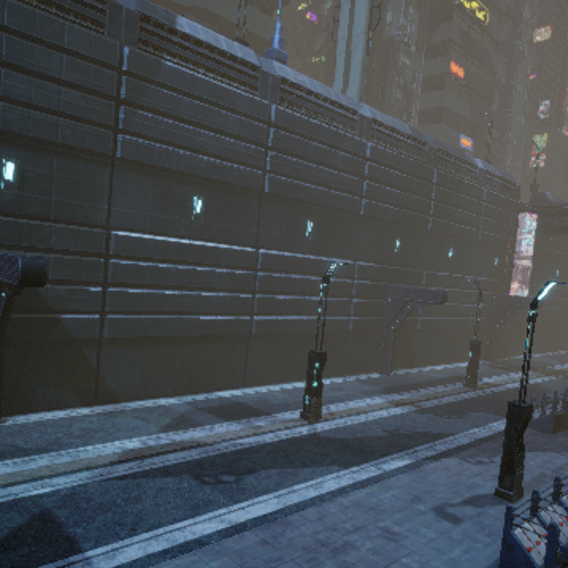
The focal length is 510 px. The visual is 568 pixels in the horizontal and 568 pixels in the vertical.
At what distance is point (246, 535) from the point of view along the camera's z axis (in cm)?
1006

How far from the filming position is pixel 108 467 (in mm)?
13207

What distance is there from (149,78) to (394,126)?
13.8 meters

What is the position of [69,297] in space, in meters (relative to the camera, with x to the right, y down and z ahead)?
(-6.59, 0.48, 17.30)

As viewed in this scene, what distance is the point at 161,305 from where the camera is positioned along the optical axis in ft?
63.0

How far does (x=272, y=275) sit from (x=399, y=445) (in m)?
9.44

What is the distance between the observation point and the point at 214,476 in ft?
42.0

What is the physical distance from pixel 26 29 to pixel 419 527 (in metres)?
17.0

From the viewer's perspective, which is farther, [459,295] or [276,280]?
[459,295]

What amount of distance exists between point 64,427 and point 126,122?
980 centimetres

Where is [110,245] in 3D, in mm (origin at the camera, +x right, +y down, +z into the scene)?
(-5571, -1238, 18036)

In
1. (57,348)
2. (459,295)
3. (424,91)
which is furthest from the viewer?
(424,91)

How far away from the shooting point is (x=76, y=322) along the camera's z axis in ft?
57.4

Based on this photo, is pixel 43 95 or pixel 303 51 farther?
pixel 303 51

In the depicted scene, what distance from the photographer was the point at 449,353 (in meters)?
32.2

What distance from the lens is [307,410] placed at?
17798mm

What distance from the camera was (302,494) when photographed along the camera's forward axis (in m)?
12.0

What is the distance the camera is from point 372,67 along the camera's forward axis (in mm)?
42874

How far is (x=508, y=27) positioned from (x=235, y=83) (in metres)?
50.3

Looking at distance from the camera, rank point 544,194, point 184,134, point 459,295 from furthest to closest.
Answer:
1. point 544,194
2. point 459,295
3. point 184,134

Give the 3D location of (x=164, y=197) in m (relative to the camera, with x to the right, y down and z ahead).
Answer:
(-4.09, -3.04, 19.19)

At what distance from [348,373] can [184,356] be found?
9.44 metres

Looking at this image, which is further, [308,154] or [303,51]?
[303,51]
